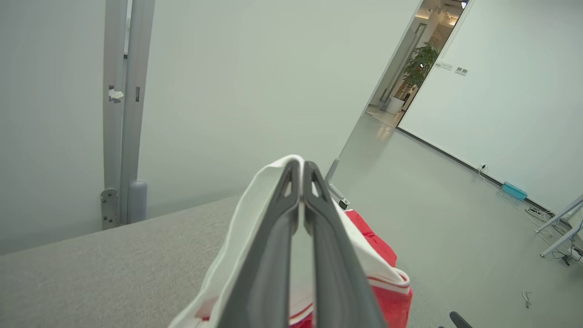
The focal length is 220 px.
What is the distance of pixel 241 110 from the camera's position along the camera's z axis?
27.17 inches

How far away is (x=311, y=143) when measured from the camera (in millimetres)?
1042

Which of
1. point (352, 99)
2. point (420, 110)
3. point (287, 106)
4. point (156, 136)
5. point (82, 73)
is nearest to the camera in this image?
point (82, 73)

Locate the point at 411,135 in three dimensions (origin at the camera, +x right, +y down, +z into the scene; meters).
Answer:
(2.012, -0.351, 3.676)

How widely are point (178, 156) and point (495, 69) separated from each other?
3896 millimetres

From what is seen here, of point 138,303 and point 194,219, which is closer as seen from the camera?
point 138,303

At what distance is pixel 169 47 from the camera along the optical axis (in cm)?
47.3

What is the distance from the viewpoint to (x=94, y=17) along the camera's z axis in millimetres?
367

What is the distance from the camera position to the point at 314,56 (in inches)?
29.78

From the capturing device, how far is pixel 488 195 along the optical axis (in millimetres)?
2502

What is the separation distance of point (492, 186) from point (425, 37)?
9.044 feet

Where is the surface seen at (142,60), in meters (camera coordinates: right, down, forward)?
(-0.309, -0.200, 0.455)

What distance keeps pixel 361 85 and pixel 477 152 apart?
308.0 cm

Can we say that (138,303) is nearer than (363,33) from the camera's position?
Yes

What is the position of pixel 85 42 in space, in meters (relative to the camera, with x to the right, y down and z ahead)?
(-0.363, -0.201, 0.375)

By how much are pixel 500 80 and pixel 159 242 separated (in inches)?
156.97

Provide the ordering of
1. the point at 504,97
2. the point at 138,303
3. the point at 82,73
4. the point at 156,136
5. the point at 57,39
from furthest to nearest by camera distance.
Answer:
the point at 504,97, the point at 156,136, the point at 82,73, the point at 57,39, the point at 138,303

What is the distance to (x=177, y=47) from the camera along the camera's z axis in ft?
1.587

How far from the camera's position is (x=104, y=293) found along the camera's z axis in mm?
255

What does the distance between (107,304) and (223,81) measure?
1.695ft

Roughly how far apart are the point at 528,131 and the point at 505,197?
0.870 m

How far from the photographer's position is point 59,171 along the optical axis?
450 mm
